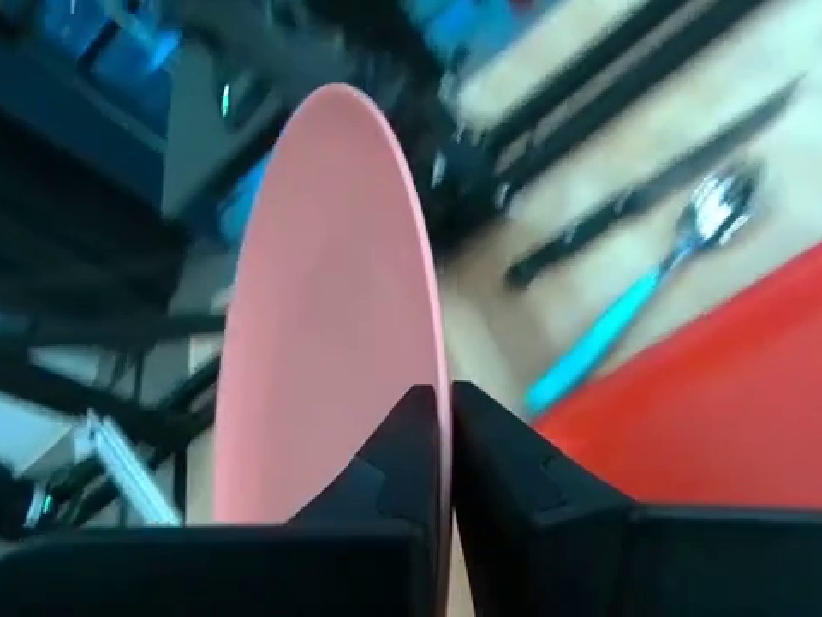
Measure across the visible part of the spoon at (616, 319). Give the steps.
Real size: about 20.8 cm
Endpoints: (532, 414), (758, 163)
Apparent size = sqrt((758 - 532)^2 + (414 - 163)^2) = 338 px
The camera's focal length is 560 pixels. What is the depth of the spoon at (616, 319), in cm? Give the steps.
Depth = focal length * real size / apparent size = 560 * 20.8 / 338 = 34.5 cm
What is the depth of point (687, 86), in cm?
40.5
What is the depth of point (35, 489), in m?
0.662
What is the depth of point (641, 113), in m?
0.421
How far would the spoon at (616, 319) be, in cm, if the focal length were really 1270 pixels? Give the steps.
Depth = focal length * real size / apparent size = 1270 * 20.8 / 338 = 78.2 cm
